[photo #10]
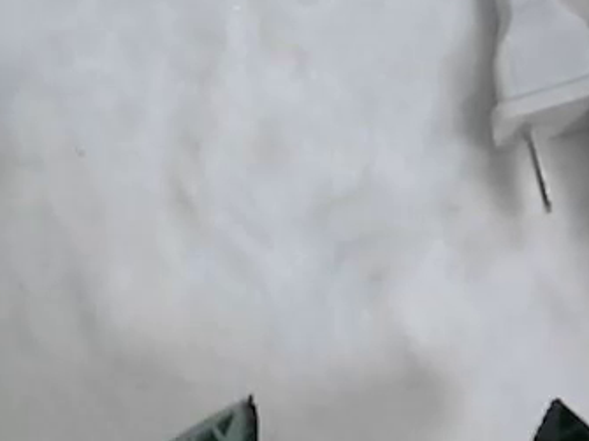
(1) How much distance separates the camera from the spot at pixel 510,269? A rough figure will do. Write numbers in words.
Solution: Thirteen centimetres.
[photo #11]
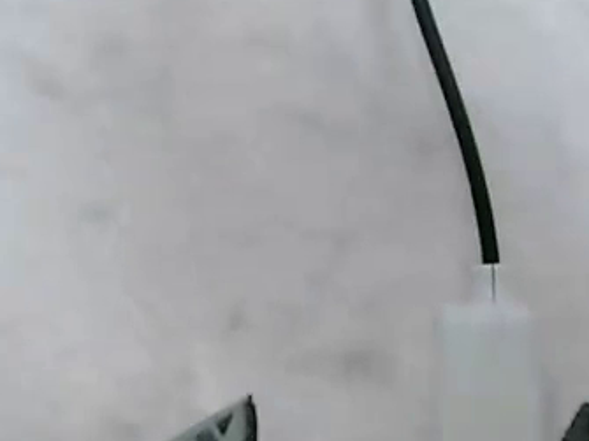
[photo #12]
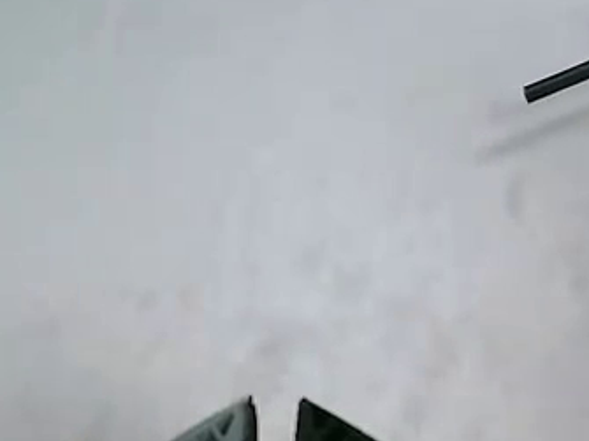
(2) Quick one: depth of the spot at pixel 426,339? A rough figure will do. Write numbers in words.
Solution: Twenty centimetres.
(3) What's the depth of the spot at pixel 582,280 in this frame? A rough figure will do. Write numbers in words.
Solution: Twenty centimetres.
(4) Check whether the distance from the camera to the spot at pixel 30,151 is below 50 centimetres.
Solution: Yep.
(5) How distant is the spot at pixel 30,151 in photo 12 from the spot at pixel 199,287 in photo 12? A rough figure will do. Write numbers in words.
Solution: Eight centimetres.
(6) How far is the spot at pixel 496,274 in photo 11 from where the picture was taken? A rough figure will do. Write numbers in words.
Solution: Sixteen centimetres.
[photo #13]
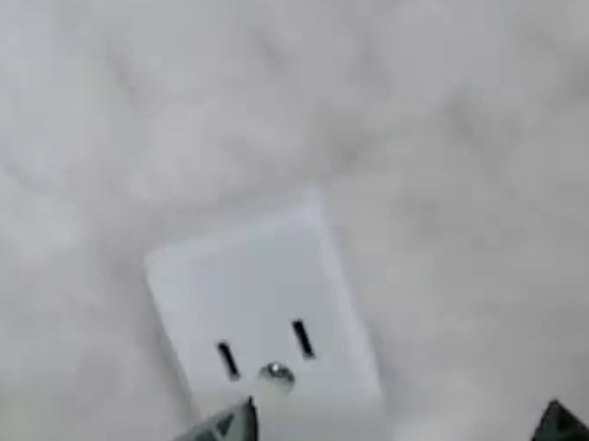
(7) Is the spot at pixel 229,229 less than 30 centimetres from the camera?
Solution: Yep.
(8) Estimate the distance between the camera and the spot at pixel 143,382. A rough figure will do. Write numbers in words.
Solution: Fourteen centimetres.
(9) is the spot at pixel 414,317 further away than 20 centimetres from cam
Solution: Nope.
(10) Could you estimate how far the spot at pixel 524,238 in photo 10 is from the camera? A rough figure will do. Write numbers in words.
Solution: Thirteen centimetres.
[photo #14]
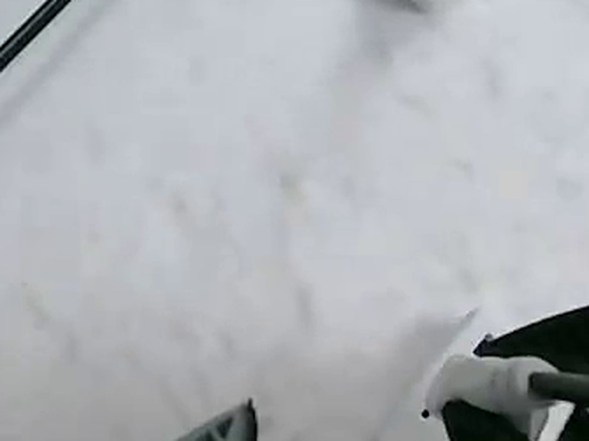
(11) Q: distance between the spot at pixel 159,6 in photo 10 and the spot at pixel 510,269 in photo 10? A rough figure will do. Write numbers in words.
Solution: Eight centimetres.
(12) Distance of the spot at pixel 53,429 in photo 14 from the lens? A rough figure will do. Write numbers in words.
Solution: Twenty-one centimetres.
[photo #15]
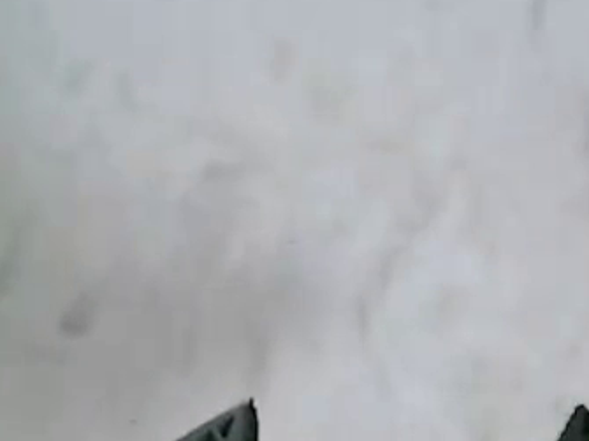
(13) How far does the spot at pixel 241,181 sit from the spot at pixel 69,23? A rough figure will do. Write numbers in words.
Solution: Five centimetres.
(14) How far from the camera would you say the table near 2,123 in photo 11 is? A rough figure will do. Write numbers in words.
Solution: Sixteen centimetres.
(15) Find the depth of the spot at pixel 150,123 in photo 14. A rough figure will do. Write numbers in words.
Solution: Twenty-three centimetres.
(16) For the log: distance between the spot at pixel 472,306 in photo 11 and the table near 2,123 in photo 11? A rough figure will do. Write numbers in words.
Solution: Ten centimetres.
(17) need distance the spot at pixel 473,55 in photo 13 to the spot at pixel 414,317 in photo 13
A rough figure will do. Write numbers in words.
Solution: Five centimetres.
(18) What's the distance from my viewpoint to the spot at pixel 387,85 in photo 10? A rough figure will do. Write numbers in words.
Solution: Fourteen centimetres.
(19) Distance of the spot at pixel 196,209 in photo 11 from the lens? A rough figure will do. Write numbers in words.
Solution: Sixteen centimetres.
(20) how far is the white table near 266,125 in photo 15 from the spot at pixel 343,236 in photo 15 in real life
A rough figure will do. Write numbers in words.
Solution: Three centimetres.
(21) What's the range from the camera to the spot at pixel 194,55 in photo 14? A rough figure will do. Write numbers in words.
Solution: Twenty-four centimetres.
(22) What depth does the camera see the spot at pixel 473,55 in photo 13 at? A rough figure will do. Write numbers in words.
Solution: Thirteen centimetres.
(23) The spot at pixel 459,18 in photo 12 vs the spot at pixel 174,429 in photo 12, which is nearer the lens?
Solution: The spot at pixel 174,429 in photo 12.
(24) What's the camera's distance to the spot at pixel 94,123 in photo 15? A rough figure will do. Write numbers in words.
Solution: Eighteen centimetres.
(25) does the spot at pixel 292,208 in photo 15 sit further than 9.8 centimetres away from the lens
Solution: Yep.
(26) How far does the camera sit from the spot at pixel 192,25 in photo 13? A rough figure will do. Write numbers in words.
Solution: Thirteen centimetres.
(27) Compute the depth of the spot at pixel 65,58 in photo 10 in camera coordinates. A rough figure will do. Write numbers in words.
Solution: Fifteen centimetres.
